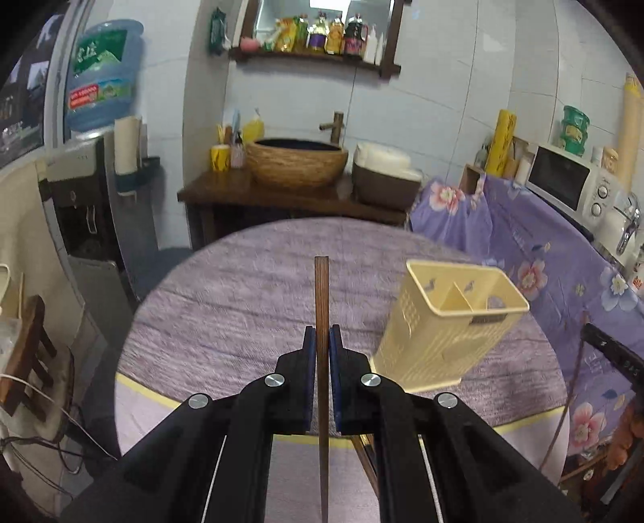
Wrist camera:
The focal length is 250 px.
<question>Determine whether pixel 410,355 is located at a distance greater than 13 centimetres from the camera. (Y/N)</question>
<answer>Y.</answer>
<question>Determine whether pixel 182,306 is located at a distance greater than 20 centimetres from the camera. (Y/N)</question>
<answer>Y.</answer>
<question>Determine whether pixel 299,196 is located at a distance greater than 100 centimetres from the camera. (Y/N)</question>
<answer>N.</answer>
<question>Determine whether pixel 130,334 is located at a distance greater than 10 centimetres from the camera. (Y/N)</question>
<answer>Y.</answer>
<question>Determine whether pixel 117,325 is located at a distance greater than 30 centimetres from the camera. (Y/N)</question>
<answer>Y.</answer>
